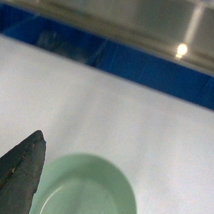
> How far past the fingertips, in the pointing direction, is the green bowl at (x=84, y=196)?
108 mm
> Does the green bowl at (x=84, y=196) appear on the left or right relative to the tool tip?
Left
